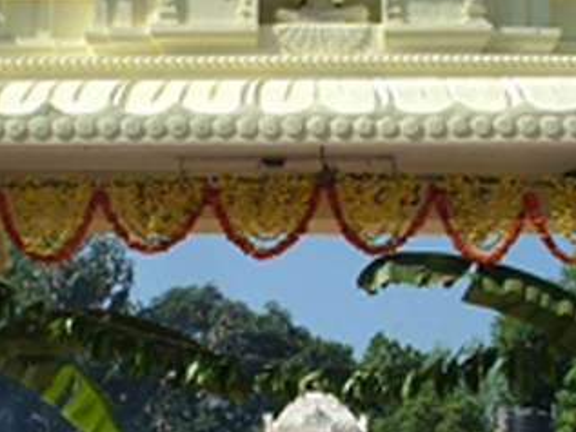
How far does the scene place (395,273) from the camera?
964 cm

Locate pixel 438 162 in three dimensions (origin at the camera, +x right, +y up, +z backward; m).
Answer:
(0.89, 0.32, -10.00)

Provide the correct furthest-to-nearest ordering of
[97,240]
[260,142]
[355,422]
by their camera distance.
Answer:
[97,240] → [355,422] → [260,142]

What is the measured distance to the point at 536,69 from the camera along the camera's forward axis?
1018 cm

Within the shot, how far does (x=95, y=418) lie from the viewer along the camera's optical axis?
10.9m

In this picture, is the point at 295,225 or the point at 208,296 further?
the point at 208,296

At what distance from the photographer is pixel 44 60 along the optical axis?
33.8ft

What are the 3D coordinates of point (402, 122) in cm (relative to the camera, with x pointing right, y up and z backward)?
(63, 52, -930)

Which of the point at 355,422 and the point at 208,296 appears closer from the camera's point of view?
the point at 355,422

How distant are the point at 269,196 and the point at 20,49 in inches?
76.6

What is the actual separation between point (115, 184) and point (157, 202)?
27 centimetres

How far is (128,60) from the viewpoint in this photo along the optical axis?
10.2 meters

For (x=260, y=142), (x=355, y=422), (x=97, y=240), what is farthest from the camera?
(x=97, y=240)

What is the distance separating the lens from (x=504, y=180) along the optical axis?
979 centimetres

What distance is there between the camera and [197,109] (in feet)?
31.0

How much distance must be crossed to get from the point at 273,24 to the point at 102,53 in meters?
1.07

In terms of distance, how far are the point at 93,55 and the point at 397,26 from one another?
1.88m

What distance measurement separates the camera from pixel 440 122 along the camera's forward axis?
9.28 meters

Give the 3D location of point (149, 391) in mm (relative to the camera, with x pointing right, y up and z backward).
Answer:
(-3766, -4779, -45915)

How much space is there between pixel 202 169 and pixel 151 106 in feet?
2.51

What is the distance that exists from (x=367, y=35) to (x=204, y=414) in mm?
35639

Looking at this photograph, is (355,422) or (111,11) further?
(355,422)

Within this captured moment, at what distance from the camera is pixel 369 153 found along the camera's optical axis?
9.81 m
